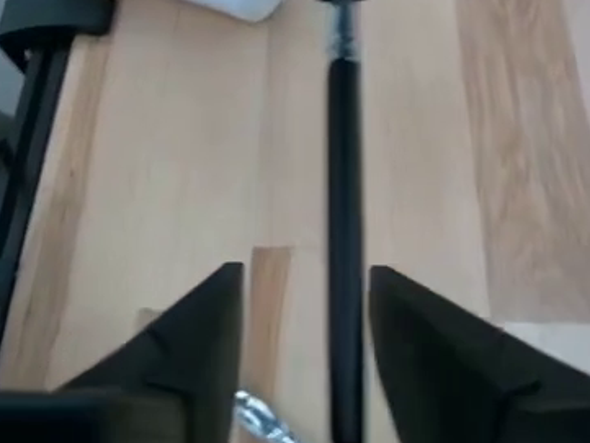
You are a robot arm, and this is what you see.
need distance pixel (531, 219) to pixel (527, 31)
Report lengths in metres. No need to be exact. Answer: 0.09 m
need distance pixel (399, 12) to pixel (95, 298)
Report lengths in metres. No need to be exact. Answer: 0.18 m
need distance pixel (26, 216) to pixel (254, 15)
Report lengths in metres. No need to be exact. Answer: 0.14 m
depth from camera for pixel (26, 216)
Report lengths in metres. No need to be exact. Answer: 0.22 m
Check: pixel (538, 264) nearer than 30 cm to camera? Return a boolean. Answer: True
